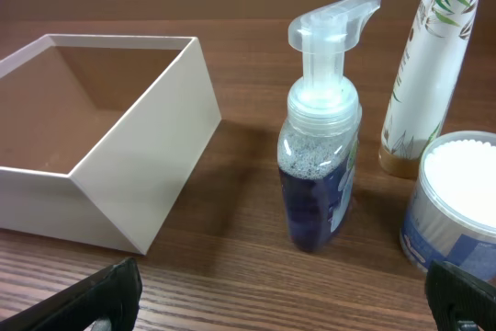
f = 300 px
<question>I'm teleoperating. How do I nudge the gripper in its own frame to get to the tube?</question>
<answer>0.093 meters right / 0.035 meters up / 0.145 meters forward</answer>
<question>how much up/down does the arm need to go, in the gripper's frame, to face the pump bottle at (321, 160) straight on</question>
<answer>0.003 meters up</answer>
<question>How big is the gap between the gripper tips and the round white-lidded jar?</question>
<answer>0.130 meters</answer>
